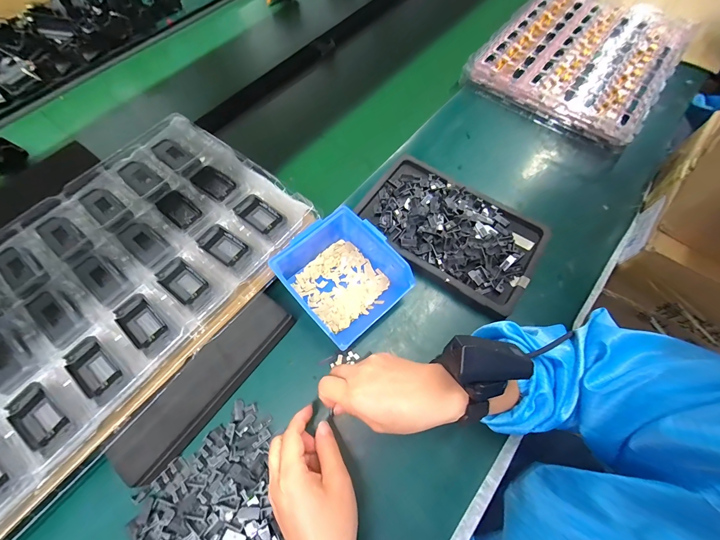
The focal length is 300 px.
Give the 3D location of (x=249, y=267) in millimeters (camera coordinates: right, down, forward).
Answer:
(-132, -4, 362)

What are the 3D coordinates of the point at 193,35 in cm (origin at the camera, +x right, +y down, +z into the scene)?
(-41.0, -57.8, 74.8)

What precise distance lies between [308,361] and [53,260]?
338 mm

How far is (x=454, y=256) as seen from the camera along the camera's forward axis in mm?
400

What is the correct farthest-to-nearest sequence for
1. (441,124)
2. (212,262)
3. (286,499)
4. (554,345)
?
(441,124) → (212,262) → (554,345) → (286,499)

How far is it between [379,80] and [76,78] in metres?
0.946

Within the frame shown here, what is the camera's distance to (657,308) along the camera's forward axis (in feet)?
1.360

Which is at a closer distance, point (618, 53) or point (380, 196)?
point (380, 196)

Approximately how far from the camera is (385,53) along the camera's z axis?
3.703ft

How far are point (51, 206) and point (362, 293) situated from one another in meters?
0.423

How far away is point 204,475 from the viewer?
1.037 ft

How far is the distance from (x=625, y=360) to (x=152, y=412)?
0.450 meters

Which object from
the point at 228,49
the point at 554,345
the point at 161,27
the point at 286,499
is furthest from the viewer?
the point at 228,49

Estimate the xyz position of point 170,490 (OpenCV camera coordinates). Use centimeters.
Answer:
(-19.5, 22.6, 31.2)

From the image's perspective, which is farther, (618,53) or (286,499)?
(618,53)

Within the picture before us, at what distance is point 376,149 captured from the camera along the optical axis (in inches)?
54.24

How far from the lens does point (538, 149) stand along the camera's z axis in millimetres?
518

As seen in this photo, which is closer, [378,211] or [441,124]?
[378,211]

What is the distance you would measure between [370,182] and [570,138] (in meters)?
0.357

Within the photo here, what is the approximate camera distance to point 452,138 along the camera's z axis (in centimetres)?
51.5

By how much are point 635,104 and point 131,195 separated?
0.789 metres

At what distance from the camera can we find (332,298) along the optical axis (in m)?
0.395

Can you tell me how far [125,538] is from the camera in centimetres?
29.7
